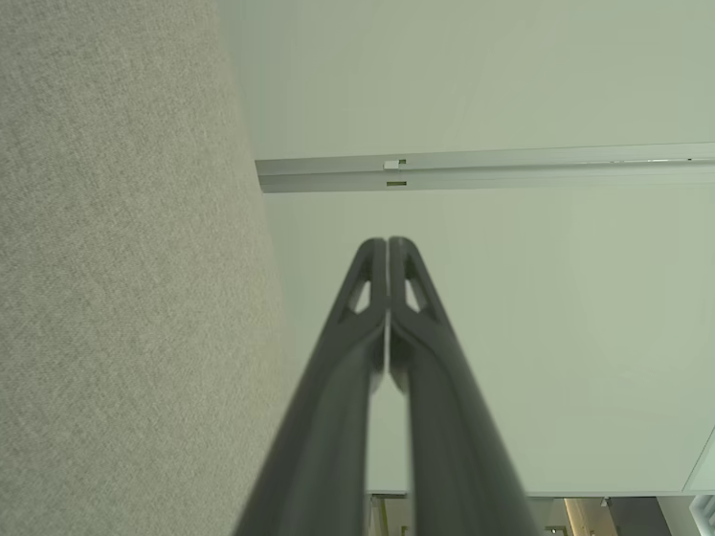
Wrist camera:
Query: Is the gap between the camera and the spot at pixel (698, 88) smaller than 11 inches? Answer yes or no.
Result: No.
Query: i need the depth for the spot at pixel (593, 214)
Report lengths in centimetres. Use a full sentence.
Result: The distance from the camera to the spot at pixel (593, 214) is 79.6 centimetres.
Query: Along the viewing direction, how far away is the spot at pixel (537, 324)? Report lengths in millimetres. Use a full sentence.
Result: The spot at pixel (537, 324) lies at roughly 956 millimetres from the camera.
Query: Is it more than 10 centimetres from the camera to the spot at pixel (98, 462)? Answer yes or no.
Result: Yes.
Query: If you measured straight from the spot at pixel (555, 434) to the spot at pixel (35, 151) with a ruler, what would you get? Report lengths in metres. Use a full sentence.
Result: The distance from the spot at pixel (555, 434) to the spot at pixel (35, 151) is 1.245 metres.
